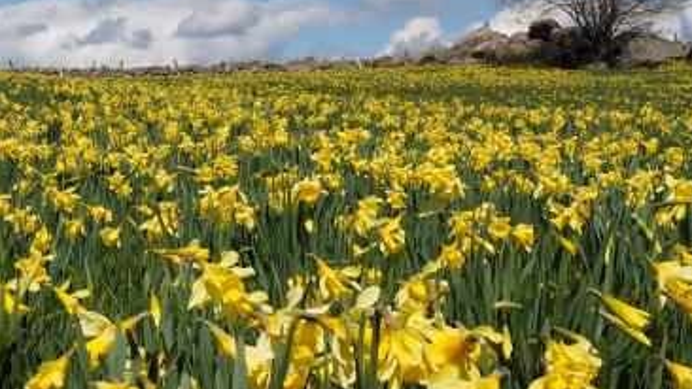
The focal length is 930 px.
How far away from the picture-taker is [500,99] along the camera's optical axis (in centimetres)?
2123

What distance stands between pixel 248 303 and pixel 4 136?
692cm

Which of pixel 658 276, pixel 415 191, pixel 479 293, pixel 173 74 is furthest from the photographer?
pixel 173 74

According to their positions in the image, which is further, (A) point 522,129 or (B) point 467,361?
(A) point 522,129

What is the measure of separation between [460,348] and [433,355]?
44 mm

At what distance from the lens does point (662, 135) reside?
10674 millimetres

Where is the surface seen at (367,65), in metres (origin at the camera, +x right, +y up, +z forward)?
(1.16, 7.02, 50.86)

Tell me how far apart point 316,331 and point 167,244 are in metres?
2.48

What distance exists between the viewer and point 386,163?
550 centimetres

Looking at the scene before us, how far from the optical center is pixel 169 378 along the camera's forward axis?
4.59 feet

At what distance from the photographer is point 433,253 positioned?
3714mm

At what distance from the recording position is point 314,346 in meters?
1.68

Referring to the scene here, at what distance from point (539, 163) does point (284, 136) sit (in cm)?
244

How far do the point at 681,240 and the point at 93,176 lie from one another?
13.0 feet

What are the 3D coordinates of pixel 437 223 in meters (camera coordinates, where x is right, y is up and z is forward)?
(0.39, -0.12, 4.00)

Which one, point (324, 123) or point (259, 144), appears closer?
point (259, 144)

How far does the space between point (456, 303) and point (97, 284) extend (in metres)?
1.43

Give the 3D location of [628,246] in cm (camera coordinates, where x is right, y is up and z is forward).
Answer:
(107, -20, 360)

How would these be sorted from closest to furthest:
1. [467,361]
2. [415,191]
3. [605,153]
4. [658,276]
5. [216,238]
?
[467,361] < [658,276] < [216,238] < [415,191] < [605,153]

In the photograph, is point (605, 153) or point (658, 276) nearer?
point (658, 276)

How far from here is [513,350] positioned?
2.03 m

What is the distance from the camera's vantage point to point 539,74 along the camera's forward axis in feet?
123

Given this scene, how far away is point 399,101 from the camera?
1793 cm
